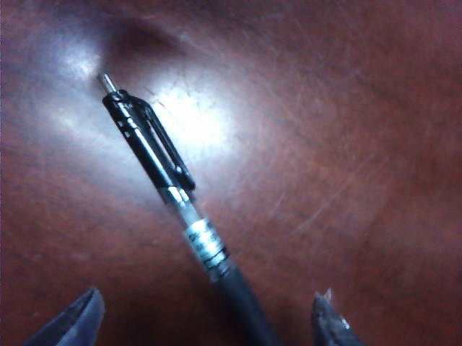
Distance from the fingertips to the pen at column 137, row 122: 7.4 cm.
